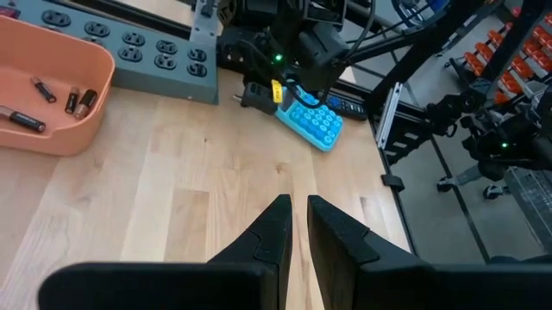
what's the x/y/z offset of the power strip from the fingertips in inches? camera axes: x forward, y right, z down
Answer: (13.5, -7.6, -6.8)
